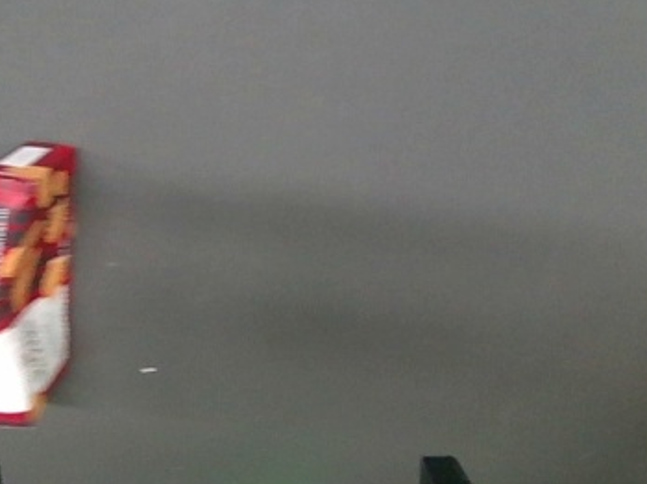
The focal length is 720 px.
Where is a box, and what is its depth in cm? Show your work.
Location: (23, 281)
Opposite edges: (24, 145), (24, 423)
Size in the image = 423 - 145 = 278 px
Real size ≈ 22.3 cm
Distance from the camera = focal length * real size / size in the image = 720 * 22.3 / 278 = 57.8 cm
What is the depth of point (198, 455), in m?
0.698
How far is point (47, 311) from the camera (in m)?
0.610
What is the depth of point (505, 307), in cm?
63.9
